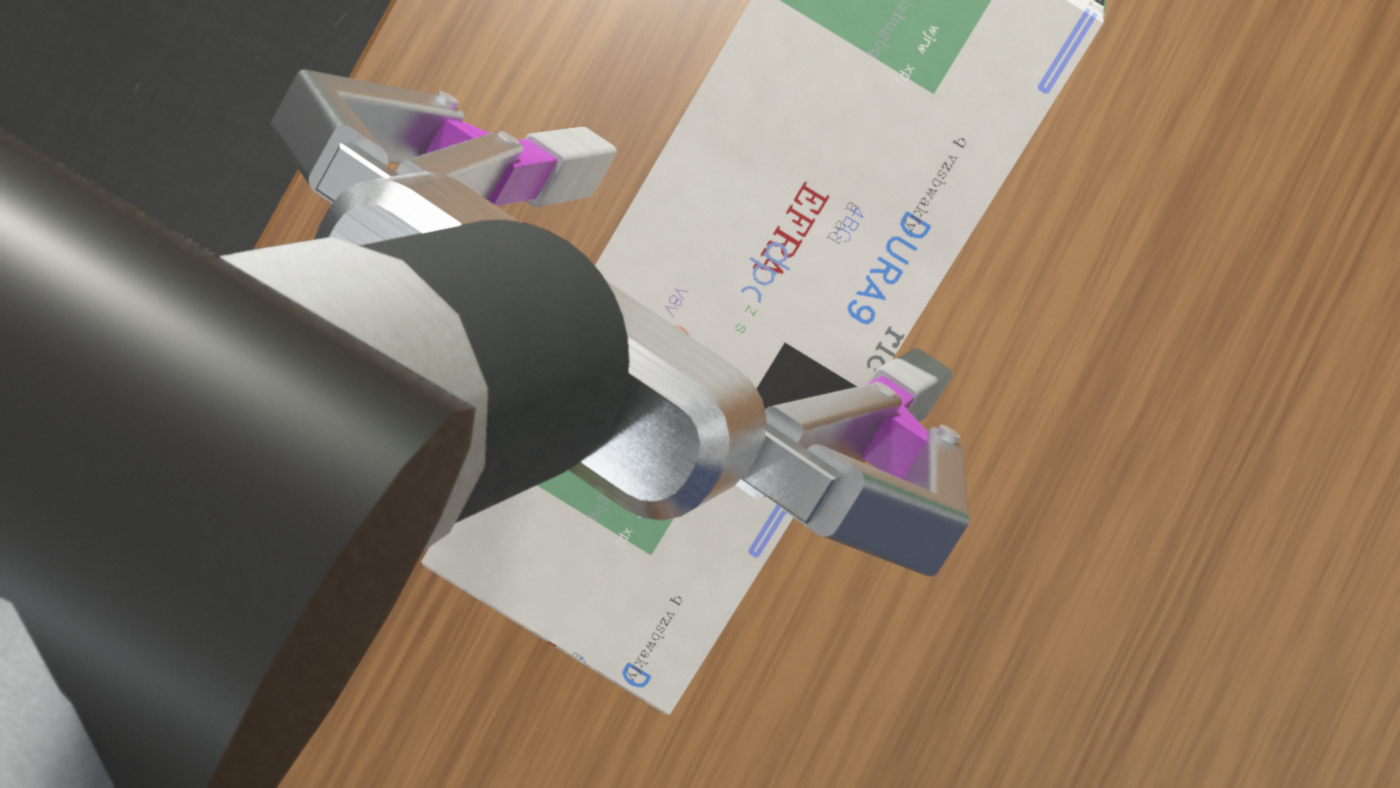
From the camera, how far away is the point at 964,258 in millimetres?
928

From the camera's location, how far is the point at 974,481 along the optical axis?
916 millimetres

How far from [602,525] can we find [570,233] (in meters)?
0.323

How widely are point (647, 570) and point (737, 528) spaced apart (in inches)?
0.85

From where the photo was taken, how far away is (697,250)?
599mm

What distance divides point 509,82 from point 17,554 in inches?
24.80

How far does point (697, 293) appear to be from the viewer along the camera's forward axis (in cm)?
60.1

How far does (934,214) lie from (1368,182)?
0.383m

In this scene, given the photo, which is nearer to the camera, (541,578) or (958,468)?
(958,468)

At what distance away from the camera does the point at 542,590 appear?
620mm

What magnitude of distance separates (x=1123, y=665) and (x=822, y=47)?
1.222 ft

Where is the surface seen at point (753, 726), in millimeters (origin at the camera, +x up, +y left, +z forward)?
(-103, -17, 902)

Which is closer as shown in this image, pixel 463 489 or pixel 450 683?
pixel 463 489

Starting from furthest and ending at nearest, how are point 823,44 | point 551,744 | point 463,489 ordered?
point 551,744, point 823,44, point 463,489

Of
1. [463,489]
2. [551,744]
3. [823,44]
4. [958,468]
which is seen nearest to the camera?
[463,489]

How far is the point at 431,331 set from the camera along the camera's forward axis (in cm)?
39.7

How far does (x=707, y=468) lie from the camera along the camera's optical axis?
47.9 centimetres

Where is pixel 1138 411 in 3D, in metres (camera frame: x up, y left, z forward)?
(-0.006, -0.139, 0.920)

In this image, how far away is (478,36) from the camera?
938 millimetres

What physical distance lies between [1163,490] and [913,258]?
34.5cm

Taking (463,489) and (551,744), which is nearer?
(463,489)

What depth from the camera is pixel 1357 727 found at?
0.904 m

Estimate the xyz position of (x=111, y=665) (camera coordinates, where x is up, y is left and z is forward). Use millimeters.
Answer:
(-30, 64, 318)
